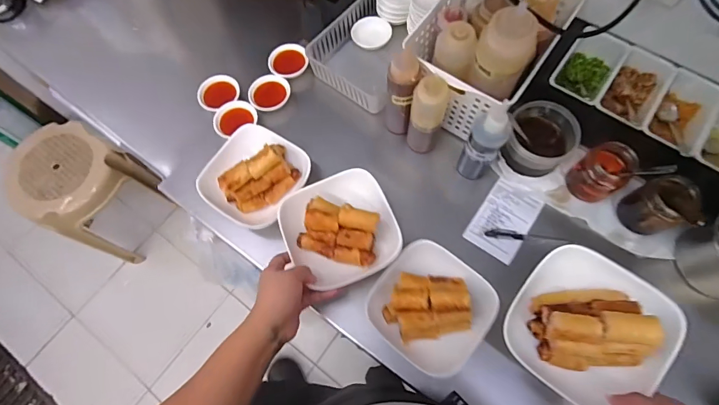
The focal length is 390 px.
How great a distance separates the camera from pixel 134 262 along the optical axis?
4.858 ft

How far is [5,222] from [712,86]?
2.114 m

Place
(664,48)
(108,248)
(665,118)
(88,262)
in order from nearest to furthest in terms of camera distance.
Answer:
(665,118) → (664,48) → (108,248) → (88,262)

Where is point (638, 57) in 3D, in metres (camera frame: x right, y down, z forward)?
(0.435, -0.226, 0.606)

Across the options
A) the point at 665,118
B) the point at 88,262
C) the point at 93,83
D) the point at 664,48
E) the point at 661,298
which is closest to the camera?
the point at 661,298

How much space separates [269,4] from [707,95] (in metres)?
0.997

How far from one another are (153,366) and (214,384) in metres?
1.307

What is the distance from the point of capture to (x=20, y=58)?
0.921m

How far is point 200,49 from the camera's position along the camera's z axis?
1.253 meters

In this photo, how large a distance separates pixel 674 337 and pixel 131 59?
1.277 m

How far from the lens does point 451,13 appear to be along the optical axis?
0.552 metres

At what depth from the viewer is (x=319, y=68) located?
0.675m

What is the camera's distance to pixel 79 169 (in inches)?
44.28

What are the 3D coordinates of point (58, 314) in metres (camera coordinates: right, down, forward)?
(-1.098, 0.408, 1.416)

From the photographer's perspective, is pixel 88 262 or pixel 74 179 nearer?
pixel 74 179

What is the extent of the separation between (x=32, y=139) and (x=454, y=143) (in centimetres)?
124.6

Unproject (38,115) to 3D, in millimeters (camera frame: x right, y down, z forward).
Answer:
(-965, -262, 1170)

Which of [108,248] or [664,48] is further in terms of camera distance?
[108,248]

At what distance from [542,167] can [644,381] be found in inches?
11.64

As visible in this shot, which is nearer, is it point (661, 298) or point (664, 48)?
point (661, 298)

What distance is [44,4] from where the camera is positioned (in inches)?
32.25

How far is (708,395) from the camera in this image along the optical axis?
0.510 meters

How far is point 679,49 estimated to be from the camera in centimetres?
61.8
